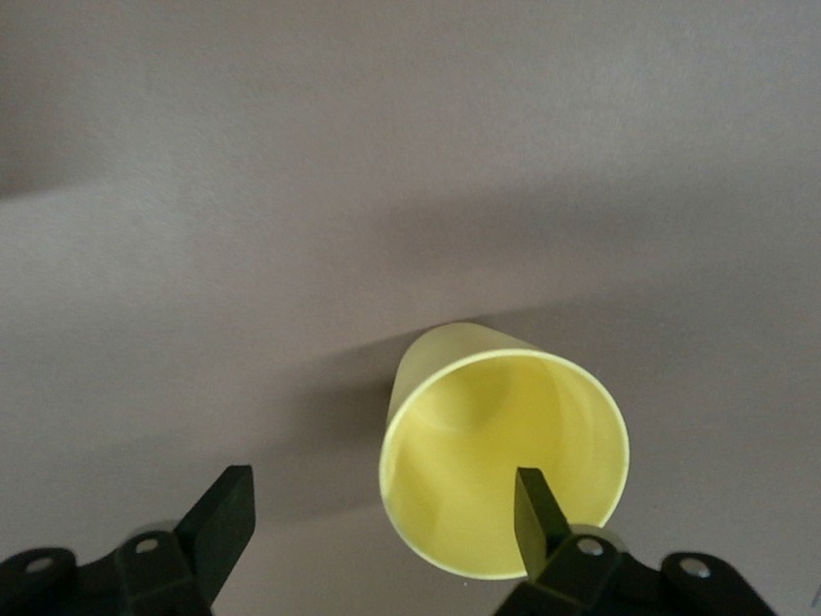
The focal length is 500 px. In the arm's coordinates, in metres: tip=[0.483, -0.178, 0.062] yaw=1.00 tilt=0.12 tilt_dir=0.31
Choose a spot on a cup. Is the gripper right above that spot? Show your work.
Cup: pixel (485, 404)
Going straight down, the gripper lands at: (379, 424)
Error right in the image ≈ 0.050 m
Error up in the image ≈ 0.008 m
Image right, in the arm's axes = (cos(yaw), sin(yaw)) = (cos(1.00), sin(1.00)) = (0.540, 0.841)
Image up, in the arm's axes = (-sin(yaw), cos(yaw)) = (-0.841, 0.540)
Move = error right * image right + error up * image up = 0.050 * (0.540, 0.841) + 0.008 * (-0.841, 0.540) = (0.020, 0.046) m
New position = tip + move = (0.483, -0.178) + (0.020, 0.046) = (0.503, -0.132) m
Distance to move = sqrt(0.020^2 + 0.046^2) = 0.050 m
Lined up (within 0.02 m)? 0.050 >= 0.02, so no
